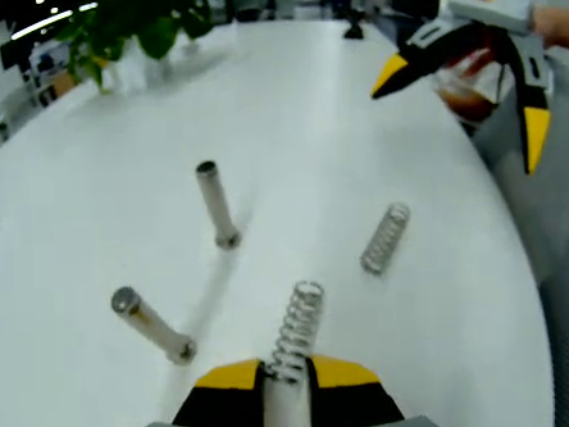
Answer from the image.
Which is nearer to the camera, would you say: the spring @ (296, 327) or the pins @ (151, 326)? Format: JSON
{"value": "pins"}
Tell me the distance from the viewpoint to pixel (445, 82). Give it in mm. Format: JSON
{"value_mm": 748}
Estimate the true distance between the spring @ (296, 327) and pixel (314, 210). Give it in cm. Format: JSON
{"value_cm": 8.4}
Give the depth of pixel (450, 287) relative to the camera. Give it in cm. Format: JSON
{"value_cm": 13.7}
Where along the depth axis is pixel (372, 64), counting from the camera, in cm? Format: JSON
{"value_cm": 47.9}
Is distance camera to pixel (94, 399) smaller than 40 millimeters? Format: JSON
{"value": false}
